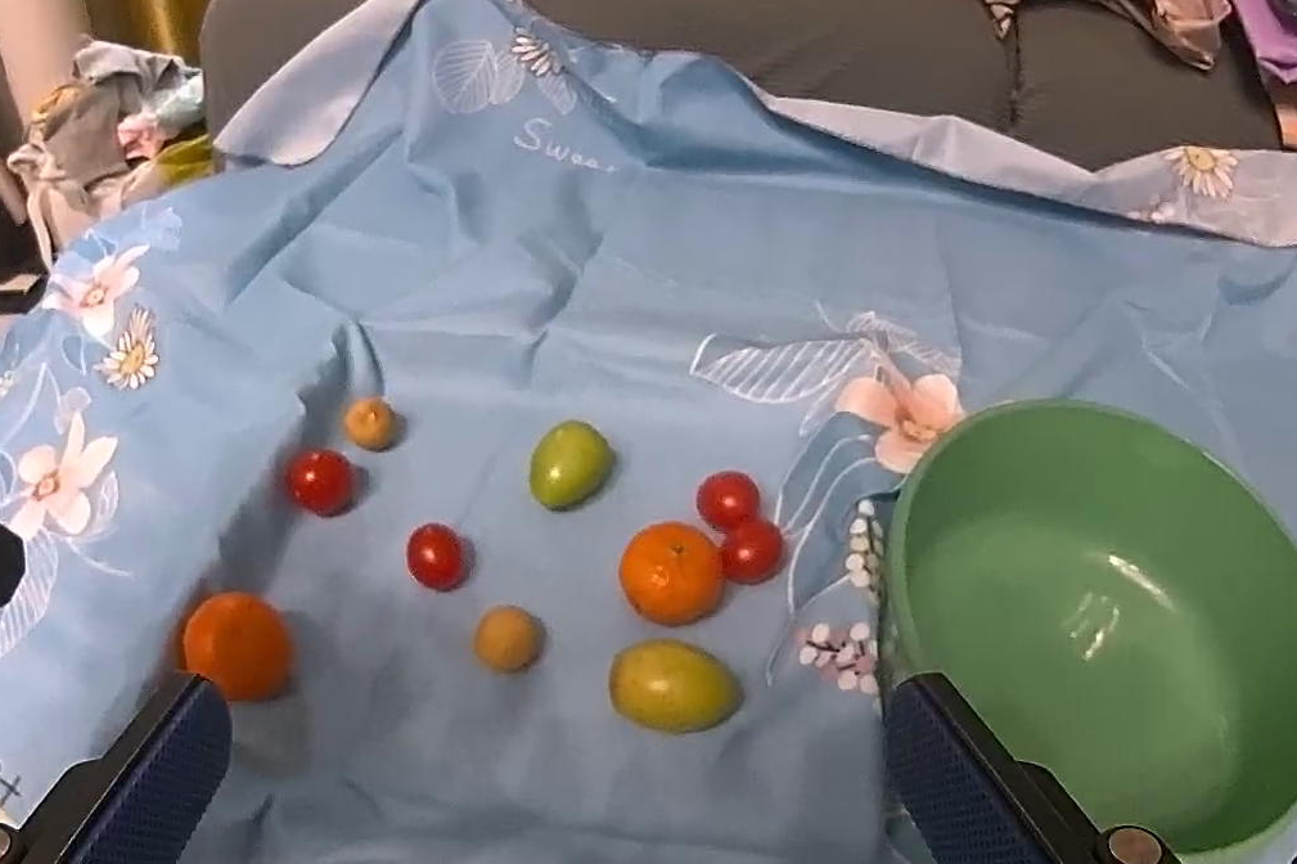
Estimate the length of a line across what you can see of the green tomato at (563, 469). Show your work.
True size: about 4.2 cm
Endpoints: (535, 498), (600, 433)
Apparent size = sqrt((600 - 535)^2 + (498 - 433)^2) = 92 px
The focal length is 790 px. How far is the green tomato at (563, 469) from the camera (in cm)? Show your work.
Depth = focal length * true size / apparent size = 790 * 4.2 / 92 = 36.1 cm
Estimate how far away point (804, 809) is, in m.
0.239
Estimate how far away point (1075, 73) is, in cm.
50.1
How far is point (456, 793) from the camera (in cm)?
27.5
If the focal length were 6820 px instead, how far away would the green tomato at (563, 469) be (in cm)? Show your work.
Depth = focal length * true size / apparent size = 6820 * 4.2 / 92 = 311.3 cm
